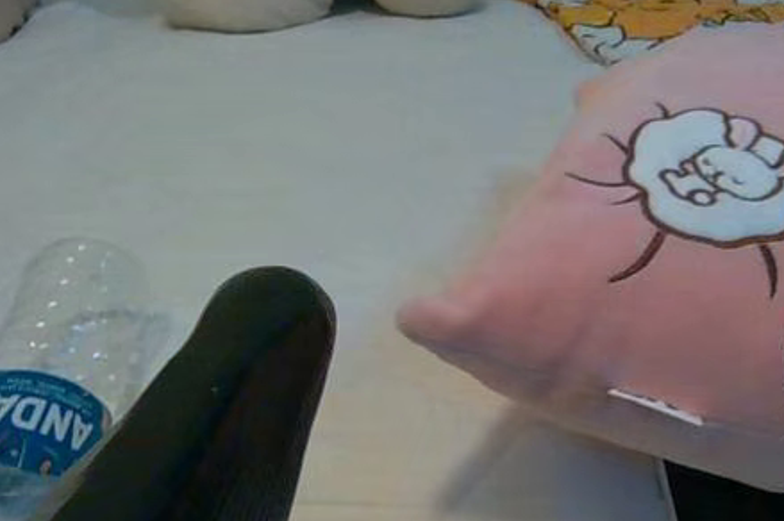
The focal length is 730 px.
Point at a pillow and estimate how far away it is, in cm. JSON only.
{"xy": [749, 179], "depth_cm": 25.8}
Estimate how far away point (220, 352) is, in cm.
7.7
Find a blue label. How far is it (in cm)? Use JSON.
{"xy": [29, 420], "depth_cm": 29.2}
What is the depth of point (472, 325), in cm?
24.2
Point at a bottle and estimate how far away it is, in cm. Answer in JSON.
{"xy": [61, 316], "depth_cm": 41.8}
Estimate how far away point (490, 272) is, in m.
0.248
